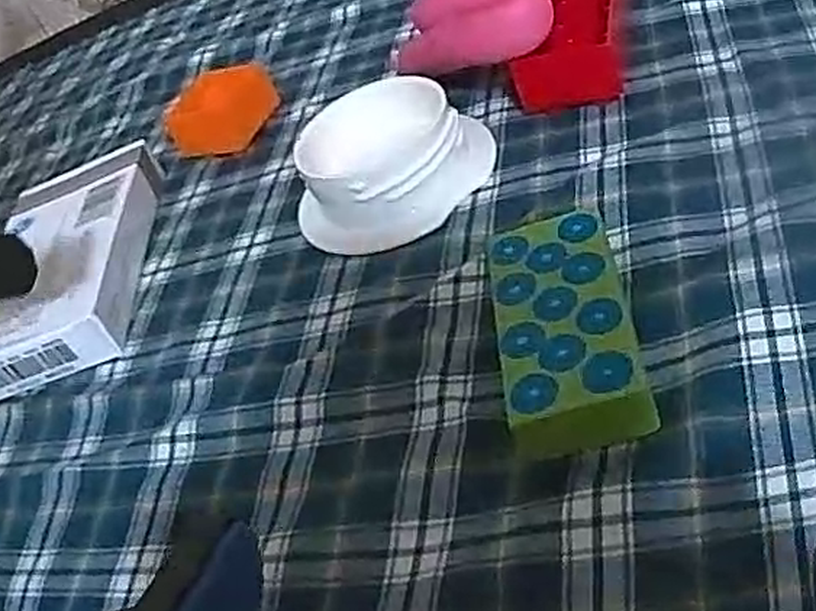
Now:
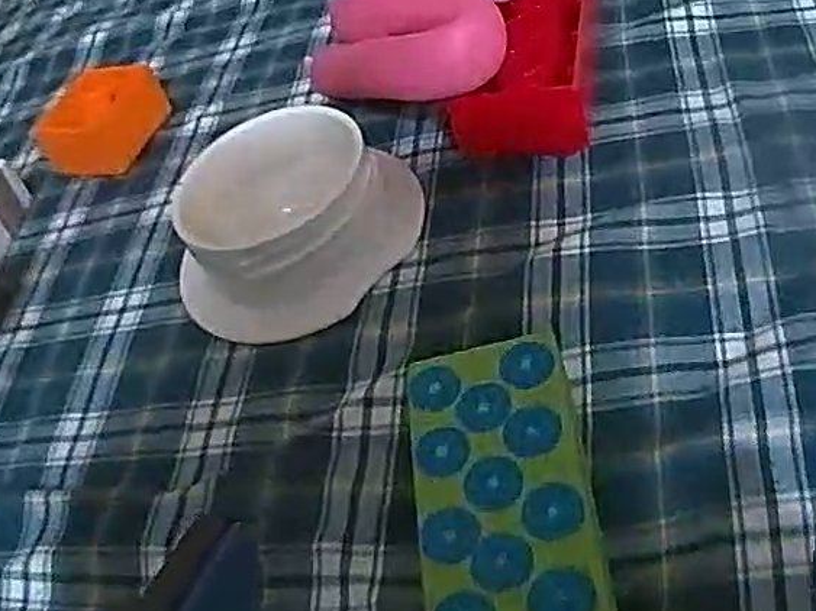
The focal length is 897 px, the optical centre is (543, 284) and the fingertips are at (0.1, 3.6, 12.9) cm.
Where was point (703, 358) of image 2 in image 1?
[714, 226]
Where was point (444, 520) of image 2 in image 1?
[517, 331]
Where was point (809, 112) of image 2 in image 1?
[797, 57]
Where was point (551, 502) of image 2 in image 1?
[598, 310]
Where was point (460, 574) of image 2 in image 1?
[530, 363]
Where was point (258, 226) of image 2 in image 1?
[365, 159]
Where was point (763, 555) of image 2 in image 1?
[762, 348]
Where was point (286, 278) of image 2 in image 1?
[388, 198]
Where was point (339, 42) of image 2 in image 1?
[419, 32]
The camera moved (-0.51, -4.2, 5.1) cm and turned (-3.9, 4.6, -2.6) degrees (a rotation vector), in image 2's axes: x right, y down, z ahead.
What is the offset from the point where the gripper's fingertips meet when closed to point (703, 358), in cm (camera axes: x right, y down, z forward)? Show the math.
In image 1: (714, 226)
Lens distortion: small
With the camera's turn undone = (714, 226) rotated by (3.9, -4.6, 2.6) degrees = (645, 172)
Shift in y = 172 - 358 = -186 px
Pixels from centre = 172 - 284 = -112 px
Depth = (focal length * move down - pixels from centre * move ahead) / shift = (897 * (-4.2) - (-112) * 5.1) / (-186) = (-3767.4 - (-571.2)) / (-186) = -3196.2 / (-186) = 17.2 cm
Right of the camera = (x - centre x) * depth / focal length = (703 - 543) * 17.2 / 897 = 3.1 cm
Down from the camera = (y - centre y) * depth / focal length = (358 - 284) * 17.2 / 897 = 1.4 cm
Offset = (right, down, depth) - fingertips = (3.1, 1.4, 17.2) - (0.1, 3.6, 12.9) = (3.0, -2.2, 4.3) cm
Between the fingers? no
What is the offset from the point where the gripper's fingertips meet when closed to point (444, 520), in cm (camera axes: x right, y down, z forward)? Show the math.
In image 1: (517, 331)
Lens distortion: small
With the camera's turn undone = (517, 331) rotated by (3.9, -4.6, 2.6) degrees = (444, 267)
Shift in y = 267 - 520 = -253 px
Pixels from centre = 267 - 284 = -17 px
Depth = (focal length * move down - pixels from centre * move ahead) / shift = (897 * (-4.2) - (-17) * 5.1) / (-253) = (-3767.4 - (-86.7)) / (-253) = -3680.7 / (-253) = 14.5 cm
Right of the camera = (x - centre x) * depth / focal length = (444 - 543) * 14.5 / 897 = -1.6 cm
Down from the camera = (y - centre y) * depth / focal length = (520 - 284) * 14.5 / 897 = 3.8 cm
Offset = (right, down, depth) - fingertips = (-1.6, 3.8, 14.5) - (0.1, 3.6, 12.9) = (-1.7, 0.2, 1.6) cm
Between the fingers? maybe
